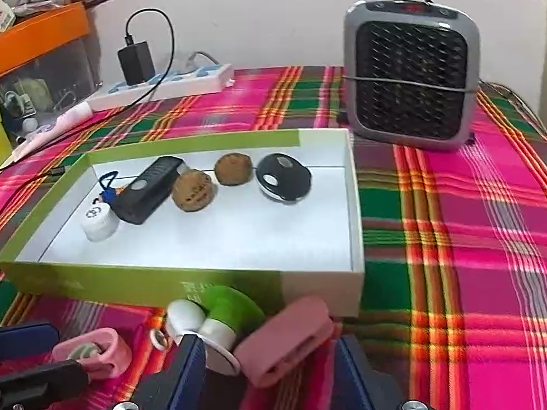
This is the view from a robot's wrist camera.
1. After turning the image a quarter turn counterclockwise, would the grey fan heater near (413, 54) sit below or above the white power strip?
above
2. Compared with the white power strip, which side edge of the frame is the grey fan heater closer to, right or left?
right
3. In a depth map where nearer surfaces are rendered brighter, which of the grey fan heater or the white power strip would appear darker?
the white power strip
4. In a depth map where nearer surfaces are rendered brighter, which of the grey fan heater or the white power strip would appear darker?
the white power strip
